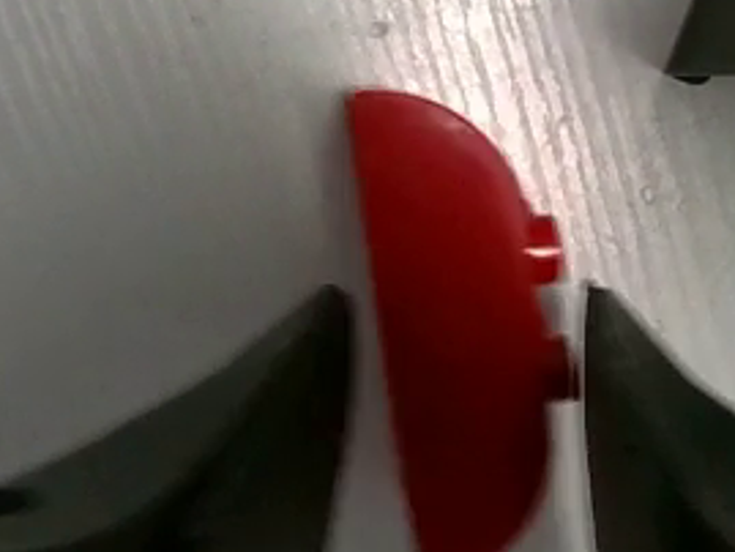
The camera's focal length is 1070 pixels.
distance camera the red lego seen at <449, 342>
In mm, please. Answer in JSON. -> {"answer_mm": 152}
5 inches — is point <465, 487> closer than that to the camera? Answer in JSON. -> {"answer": false}
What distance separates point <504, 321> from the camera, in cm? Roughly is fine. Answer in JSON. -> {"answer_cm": 15}
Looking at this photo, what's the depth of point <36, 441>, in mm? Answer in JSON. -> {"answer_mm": 164}
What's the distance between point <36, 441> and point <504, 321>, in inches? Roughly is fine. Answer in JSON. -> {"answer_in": 3}
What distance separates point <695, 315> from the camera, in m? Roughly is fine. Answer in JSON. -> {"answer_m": 0.16}
